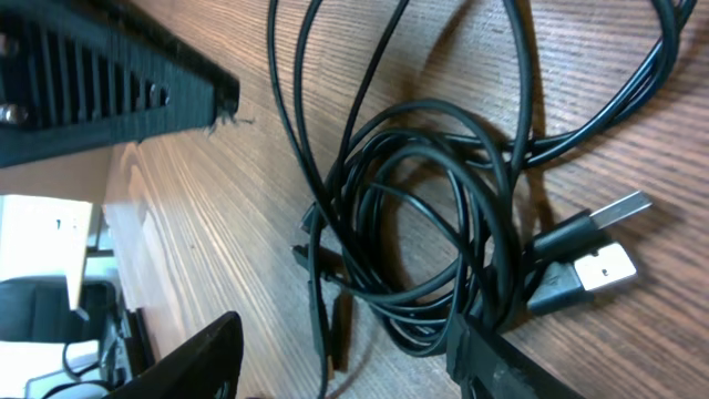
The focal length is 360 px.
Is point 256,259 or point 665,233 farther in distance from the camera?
point 256,259

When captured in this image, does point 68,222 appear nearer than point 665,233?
No

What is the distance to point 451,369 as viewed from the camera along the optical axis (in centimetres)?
9.9

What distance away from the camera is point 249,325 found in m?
0.252

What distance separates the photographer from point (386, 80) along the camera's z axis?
0.555 feet

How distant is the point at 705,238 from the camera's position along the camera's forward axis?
8.7cm

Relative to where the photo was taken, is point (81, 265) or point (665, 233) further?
point (81, 265)

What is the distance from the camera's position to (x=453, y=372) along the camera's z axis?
3.77 inches

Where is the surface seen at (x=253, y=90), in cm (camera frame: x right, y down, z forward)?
(-7.4, -8.1, 27.0)

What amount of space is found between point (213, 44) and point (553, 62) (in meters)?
0.311

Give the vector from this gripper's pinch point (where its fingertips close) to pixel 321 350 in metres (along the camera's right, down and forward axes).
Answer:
(-0.014, 0.041, 0.083)

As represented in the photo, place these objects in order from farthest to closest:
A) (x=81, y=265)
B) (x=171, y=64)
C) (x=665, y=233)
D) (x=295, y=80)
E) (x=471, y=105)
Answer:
(x=81, y=265), (x=295, y=80), (x=471, y=105), (x=171, y=64), (x=665, y=233)

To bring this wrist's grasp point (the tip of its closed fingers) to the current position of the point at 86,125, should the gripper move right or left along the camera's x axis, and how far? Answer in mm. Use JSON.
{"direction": "left", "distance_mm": 86}

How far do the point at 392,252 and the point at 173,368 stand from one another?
109mm

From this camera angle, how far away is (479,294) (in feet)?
0.388

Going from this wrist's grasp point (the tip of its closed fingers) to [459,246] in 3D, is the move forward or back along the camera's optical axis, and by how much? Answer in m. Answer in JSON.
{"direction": "forward", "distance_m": 0.023}

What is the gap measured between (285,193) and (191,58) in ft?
0.353

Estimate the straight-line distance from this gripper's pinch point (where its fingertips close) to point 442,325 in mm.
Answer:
51

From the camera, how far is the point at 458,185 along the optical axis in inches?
4.98

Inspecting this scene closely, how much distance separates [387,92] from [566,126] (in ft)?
0.265

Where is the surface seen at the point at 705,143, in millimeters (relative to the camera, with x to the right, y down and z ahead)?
(88, -14, 88)

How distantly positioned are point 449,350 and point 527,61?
0.096 m

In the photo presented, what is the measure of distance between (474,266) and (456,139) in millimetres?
49

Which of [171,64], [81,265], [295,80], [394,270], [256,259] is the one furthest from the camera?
[81,265]

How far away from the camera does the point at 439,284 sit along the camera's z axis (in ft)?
0.425

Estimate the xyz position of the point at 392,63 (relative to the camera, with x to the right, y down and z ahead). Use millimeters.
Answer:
(19, -63, 167)

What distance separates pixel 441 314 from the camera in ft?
0.443
